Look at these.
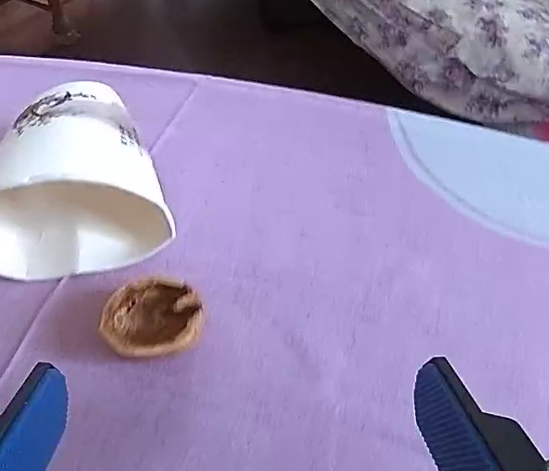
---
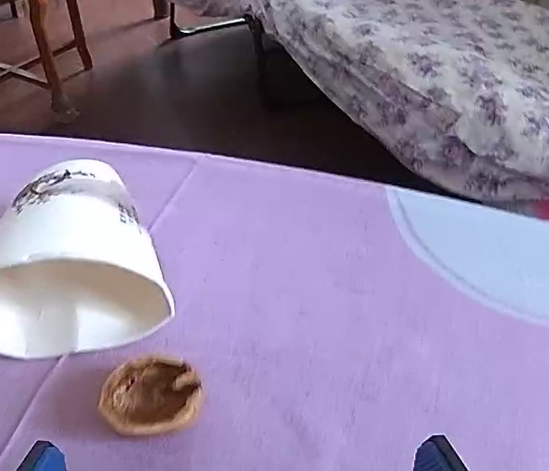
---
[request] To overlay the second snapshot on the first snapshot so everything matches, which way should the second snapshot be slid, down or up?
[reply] up
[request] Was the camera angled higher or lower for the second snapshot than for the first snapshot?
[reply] higher
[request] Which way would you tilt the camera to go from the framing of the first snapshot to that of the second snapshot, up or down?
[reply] up
